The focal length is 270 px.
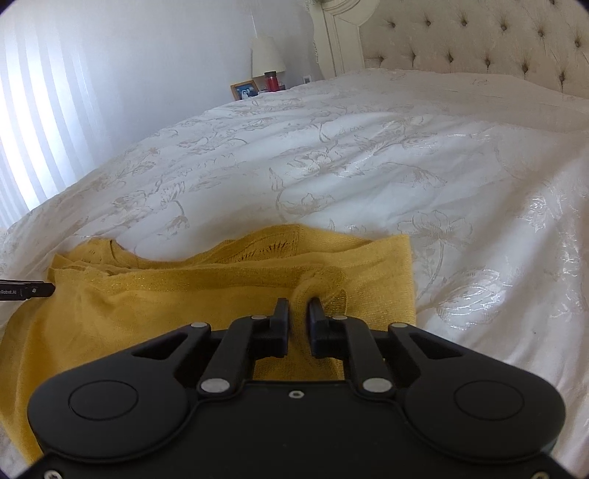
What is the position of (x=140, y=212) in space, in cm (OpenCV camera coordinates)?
(-22.4, -4.2, 34.5)

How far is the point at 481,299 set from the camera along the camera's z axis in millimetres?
153

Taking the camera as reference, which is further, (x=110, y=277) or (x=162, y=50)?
(x=162, y=50)

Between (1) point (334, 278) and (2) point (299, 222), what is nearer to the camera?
(1) point (334, 278)

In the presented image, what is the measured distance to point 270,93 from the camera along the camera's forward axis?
867 millimetres

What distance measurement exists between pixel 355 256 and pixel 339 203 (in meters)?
0.085

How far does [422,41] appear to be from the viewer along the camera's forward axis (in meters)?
0.799

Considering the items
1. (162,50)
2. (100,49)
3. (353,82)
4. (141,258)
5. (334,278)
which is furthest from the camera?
(162,50)

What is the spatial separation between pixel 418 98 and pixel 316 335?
24.95 inches

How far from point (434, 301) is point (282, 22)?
1777 mm

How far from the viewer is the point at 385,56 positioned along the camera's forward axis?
95.7cm

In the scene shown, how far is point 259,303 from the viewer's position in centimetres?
16.0

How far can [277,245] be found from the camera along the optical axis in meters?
0.233

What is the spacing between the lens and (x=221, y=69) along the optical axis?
1408 millimetres

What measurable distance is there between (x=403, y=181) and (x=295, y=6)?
1.557 metres

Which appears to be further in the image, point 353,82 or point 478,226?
point 353,82

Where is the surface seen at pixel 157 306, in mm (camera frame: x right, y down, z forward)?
(-110, 50, 191)

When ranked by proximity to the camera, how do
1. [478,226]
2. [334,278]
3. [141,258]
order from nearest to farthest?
[334,278] < [478,226] < [141,258]

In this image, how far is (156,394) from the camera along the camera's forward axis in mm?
48

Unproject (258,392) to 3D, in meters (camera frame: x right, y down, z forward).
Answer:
(-0.009, 0.034, 0.054)

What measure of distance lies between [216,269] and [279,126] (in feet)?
1.276

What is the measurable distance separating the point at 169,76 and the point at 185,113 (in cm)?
25.3

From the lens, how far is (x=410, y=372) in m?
0.065
